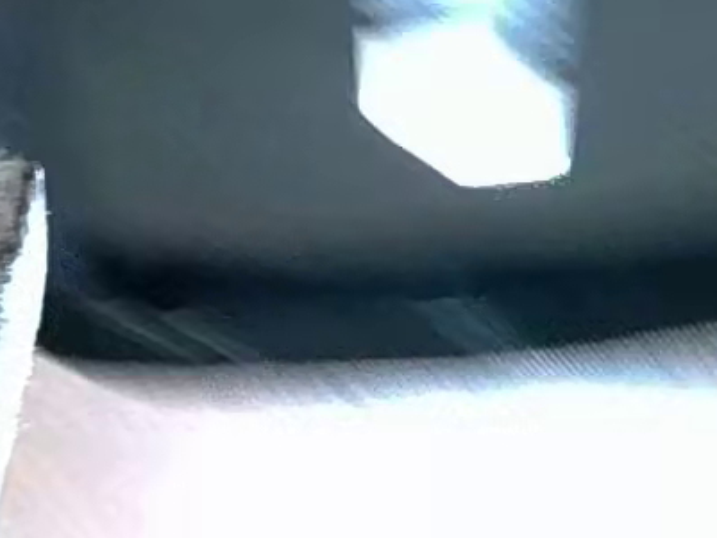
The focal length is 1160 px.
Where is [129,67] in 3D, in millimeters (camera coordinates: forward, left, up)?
(386, 79, 68)

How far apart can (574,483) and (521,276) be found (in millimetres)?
146

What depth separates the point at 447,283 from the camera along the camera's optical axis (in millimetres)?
466

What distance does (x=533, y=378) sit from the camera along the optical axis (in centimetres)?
51.0

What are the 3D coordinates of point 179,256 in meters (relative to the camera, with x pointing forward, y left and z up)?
(0.444, 0.072, 0.005)

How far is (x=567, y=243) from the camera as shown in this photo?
0.458 meters

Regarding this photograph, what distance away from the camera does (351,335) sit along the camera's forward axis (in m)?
0.480

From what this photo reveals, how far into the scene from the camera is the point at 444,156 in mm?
423

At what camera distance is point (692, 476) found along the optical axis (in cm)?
56.6

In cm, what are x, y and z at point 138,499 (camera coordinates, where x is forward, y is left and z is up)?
(54.7, 10.8, -11.1)

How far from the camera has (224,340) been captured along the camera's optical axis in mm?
477

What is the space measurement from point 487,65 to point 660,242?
116 mm

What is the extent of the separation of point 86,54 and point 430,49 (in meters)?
0.116

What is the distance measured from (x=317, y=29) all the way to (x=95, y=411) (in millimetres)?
212

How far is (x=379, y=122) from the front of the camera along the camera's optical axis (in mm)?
411

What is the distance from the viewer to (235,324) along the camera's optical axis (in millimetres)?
471
